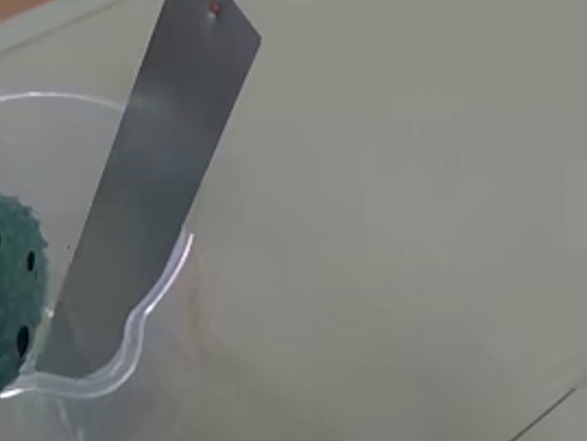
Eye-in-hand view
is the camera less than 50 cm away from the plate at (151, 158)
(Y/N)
Y
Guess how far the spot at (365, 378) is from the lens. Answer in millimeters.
277 mm
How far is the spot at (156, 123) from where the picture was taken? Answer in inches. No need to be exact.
9 in
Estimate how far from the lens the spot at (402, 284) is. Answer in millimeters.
295 mm
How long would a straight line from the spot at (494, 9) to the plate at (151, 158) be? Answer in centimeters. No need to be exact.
20 cm
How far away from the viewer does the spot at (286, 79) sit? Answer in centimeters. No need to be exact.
35 cm
